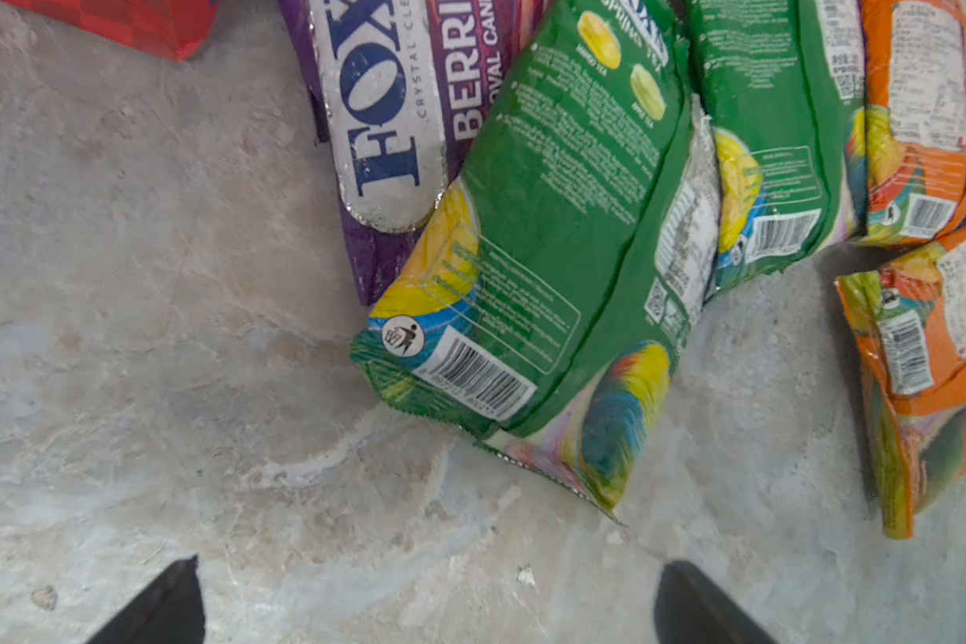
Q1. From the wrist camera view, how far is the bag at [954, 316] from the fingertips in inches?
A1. approx 12 inches

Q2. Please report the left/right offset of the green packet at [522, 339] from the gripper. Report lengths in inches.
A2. Approximately 1 inch right.

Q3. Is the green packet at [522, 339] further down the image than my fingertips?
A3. No.

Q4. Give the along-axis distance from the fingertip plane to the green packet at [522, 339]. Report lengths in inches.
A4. About 3 inches.

